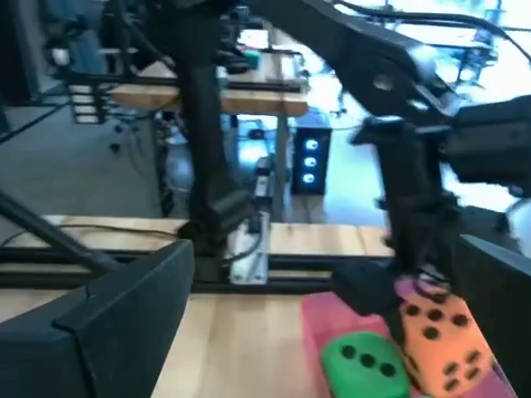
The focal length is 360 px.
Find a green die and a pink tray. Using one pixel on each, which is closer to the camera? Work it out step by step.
Green die: at (362, 364), depth: about 37.1 cm
Pink tray: at (330, 320), depth: about 46.3 cm
Compare the depths: 37.1 < 46.3
Closer: green die
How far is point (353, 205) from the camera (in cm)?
237.7
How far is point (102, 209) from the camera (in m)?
2.069
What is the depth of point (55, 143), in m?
2.813
